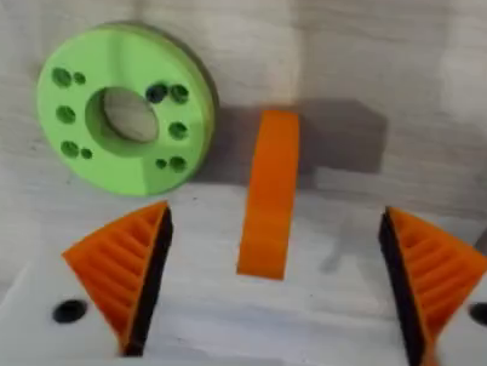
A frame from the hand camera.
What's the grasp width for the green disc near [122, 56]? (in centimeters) 8.6 centimeters.
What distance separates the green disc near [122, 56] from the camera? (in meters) 0.206 meters.
